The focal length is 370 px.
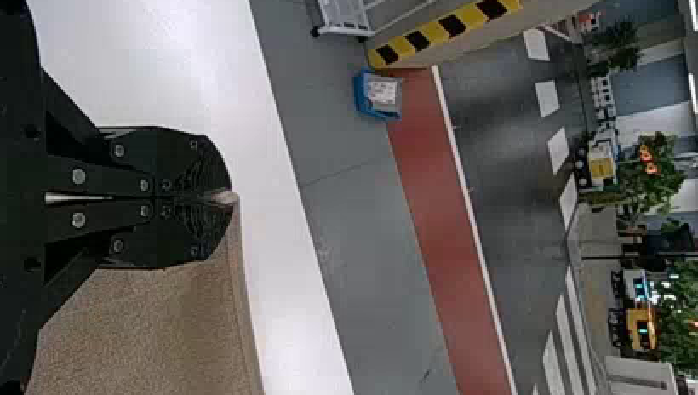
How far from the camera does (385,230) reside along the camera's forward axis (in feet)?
6.431

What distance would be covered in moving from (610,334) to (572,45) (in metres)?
8.133

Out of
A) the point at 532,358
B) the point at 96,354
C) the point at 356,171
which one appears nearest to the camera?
the point at 96,354

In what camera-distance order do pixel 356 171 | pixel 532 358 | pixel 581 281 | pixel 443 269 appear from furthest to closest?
pixel 581 281, pixel 532 358, pixel 443 269, pixel 356 171

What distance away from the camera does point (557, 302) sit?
4.758 meters

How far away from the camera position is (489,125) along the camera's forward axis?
3627 millimetres

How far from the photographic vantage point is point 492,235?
10.607 feet

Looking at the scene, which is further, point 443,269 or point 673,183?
point 673,183

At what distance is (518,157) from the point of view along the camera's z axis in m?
4.290

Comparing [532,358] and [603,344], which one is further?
[603,344]

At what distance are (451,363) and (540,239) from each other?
2912mm

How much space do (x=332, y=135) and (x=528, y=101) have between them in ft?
14.483

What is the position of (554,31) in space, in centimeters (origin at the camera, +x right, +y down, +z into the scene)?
(467.4, -378.5, 825.6)

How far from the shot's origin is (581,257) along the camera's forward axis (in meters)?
5.869

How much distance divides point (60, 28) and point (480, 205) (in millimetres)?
3148

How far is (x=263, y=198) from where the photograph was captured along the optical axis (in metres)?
0.386

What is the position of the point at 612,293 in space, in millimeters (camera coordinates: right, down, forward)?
(6340, 2322, 8705)

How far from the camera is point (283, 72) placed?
60.73 inches

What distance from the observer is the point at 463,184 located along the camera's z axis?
289.1 cm

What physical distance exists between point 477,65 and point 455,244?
6.512 ft

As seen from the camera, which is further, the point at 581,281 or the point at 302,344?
the point at 581,281

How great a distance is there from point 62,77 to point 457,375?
2.592 metres

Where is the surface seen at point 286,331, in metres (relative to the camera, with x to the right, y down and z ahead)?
(-0.065, 0.140, 0.385)
